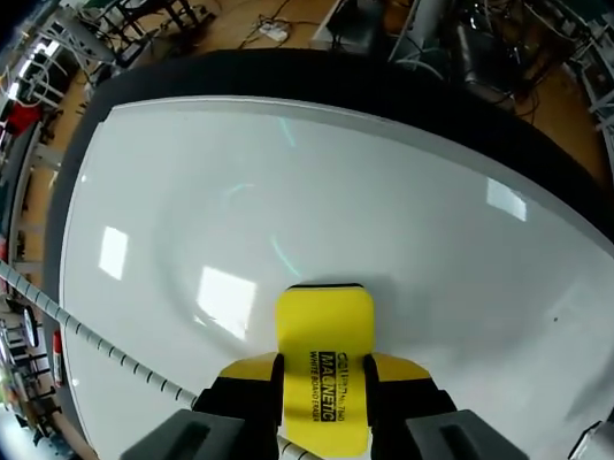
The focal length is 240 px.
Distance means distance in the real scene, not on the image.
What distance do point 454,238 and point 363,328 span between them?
0.082 meters

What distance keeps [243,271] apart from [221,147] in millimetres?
91

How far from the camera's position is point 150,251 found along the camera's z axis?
0.163 metres

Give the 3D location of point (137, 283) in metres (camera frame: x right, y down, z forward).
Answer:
(-0.141, 0.040, 0.161)

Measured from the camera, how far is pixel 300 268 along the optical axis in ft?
0.470

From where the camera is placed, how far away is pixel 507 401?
0.339 feet

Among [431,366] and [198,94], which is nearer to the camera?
[431,366]

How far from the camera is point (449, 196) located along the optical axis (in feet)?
0.443

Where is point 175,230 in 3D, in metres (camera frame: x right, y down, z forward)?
(-0.097, -0.001, 0.161)

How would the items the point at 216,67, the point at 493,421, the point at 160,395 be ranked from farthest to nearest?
the point at 216,67
the point at 160,395
the point at 493,421

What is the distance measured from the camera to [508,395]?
0.343 ft

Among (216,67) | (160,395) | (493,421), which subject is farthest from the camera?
(216,67)

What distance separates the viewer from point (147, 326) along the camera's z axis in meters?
0.155

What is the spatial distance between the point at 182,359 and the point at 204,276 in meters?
0.070

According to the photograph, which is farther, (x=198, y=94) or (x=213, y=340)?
(x=198, y=94)

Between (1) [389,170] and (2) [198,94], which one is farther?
(2) [198,94]

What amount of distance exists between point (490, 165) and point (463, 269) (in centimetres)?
8.0

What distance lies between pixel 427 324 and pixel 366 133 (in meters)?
0.128

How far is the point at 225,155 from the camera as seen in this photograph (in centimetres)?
16.2

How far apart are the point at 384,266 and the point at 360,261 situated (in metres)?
0.015

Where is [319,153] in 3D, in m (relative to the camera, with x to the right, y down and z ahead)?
(0.007, -0.050, 0.151)

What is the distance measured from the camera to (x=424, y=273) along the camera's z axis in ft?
0.431

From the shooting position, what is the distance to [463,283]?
12.6cm
